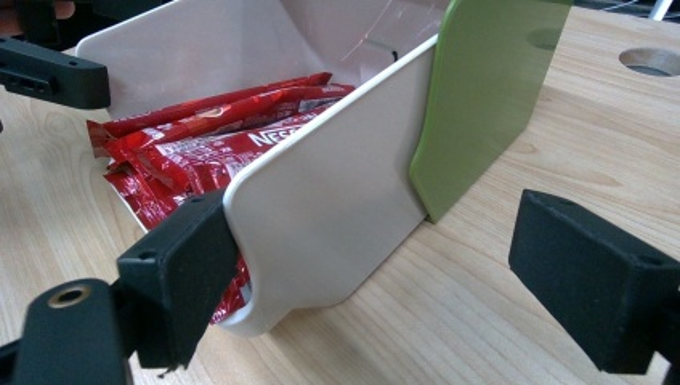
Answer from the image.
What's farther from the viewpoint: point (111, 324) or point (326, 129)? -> Point (326, 129).
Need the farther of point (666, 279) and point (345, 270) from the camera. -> Point (345, 270).
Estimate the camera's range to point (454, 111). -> 14 centimeters.
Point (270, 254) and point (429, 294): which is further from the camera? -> Point (429, 294).
